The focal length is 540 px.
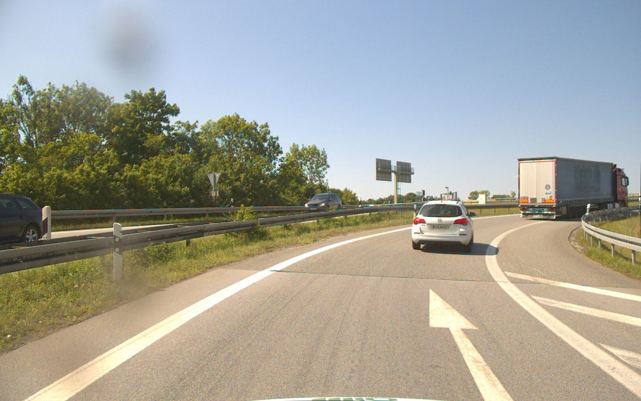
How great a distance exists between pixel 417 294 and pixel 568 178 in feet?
107

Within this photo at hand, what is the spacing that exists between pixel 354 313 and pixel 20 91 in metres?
30.8

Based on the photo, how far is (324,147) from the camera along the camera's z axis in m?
61.5

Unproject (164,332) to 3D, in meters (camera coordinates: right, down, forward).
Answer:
(-1.79, 1.42, 5.96)

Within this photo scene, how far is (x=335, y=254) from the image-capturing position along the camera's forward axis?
14626 mm

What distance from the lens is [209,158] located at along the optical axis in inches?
1744

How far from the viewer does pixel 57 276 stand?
905 centimetres

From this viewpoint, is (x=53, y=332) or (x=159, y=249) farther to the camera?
(x=159, y=249)

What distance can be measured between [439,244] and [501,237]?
751 cm

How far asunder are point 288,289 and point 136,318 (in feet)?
9.73

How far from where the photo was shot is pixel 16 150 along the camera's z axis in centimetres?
2724

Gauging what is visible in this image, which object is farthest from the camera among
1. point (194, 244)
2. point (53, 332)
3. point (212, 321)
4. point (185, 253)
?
point (194, 244)

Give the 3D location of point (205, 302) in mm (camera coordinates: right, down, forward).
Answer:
(-1700, 1422, 7640)

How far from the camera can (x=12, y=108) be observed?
27.6 m

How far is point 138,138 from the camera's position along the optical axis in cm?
4022

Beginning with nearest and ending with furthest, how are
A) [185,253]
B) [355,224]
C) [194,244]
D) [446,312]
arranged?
[446,312] → [185,253] → [194,244] → [355,224]

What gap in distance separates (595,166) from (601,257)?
100 feet

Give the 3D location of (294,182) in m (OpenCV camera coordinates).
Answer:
(-2.83, -1.26, 49.38)

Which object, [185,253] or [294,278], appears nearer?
[294,278]

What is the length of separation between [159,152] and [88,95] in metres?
6.17

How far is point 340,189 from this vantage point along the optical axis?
7213 cm

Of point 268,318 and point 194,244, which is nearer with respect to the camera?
point 268,318

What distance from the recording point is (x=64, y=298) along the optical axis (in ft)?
23.8
